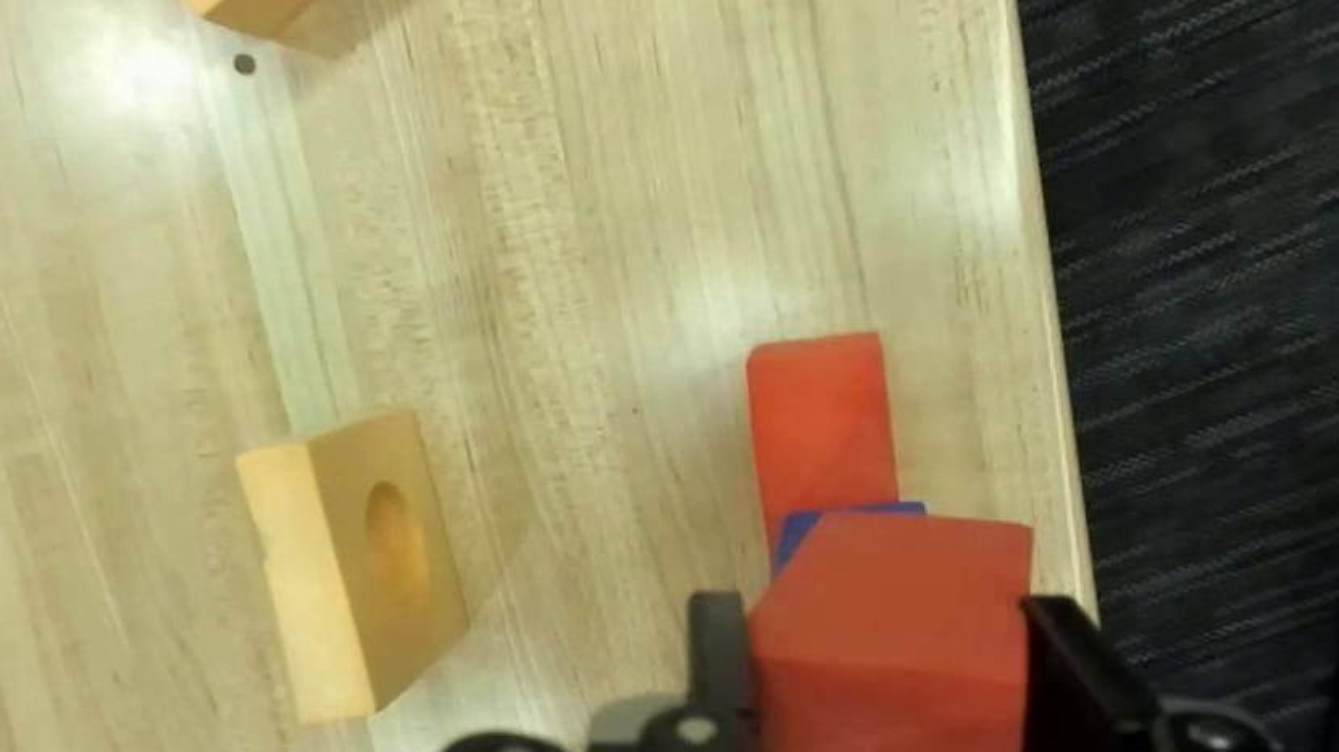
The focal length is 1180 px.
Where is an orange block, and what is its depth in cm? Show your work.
Location: (331, 607)
Edges: (326, 433), (392, 700)
Size in pixels = sqrt((392 - 326)^2 + (700 - 433)^2) = 275 px
True size: about 7.4 cm
Depth = focal length * true size / size in pixels = 1180 * 7.4 / 275 = 31.8 cm
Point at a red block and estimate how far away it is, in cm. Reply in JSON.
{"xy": [892, 751], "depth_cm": 15.7}
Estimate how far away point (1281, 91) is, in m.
1.196
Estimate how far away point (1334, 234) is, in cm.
121.7
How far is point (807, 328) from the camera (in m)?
0.345
